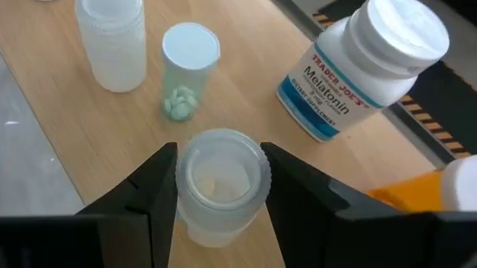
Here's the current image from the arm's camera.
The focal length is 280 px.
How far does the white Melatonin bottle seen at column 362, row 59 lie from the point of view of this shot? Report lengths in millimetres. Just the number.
125
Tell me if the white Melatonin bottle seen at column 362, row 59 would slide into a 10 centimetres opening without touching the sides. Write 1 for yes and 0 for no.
1
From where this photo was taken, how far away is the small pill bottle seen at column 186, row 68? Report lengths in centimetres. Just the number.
12.0
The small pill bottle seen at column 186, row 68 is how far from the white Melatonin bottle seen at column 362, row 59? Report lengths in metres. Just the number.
0.078
